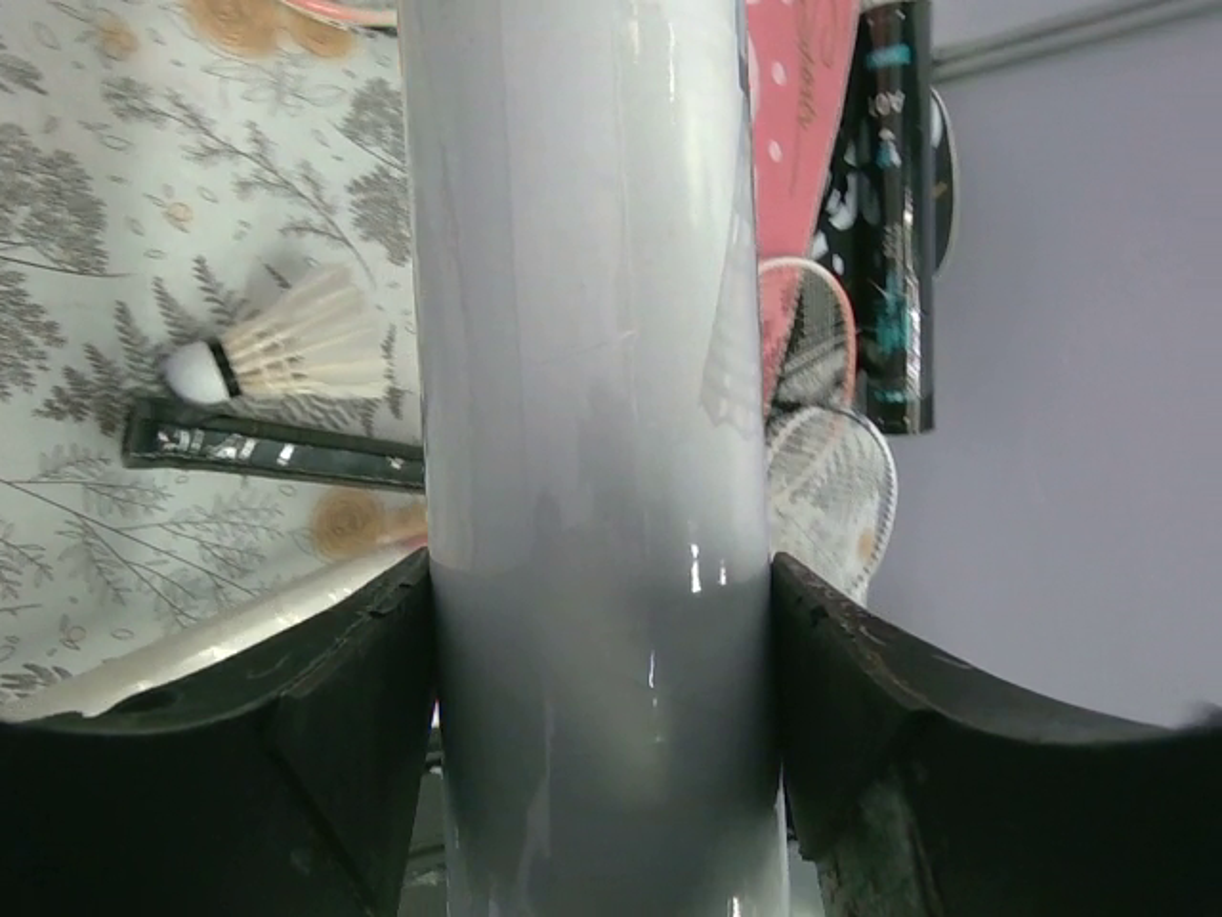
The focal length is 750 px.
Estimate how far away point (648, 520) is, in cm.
11.0
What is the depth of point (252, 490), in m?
0.344
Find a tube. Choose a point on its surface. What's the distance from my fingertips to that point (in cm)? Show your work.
Where the fingertips would meet: pixel (604, 562), depth ≈ 14.9 cm
Tube: pixel (579, 132), depth ≈ 10.8 cm
Ahead = object depth - fingertip depth = 10.8 - 14.9 = -4.1 cm
Right of the fingertips ≈ -0.3 cm
Down from the fingertips ≈ -6.8 cm
Straight-line distance = √(ahead² + right² + down²) = √((-4.1)² + (-0.3)² + (-6.8)²) = 7.9 cm
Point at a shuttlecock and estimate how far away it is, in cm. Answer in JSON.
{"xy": [316, 344], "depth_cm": 31.5}
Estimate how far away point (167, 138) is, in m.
0.306
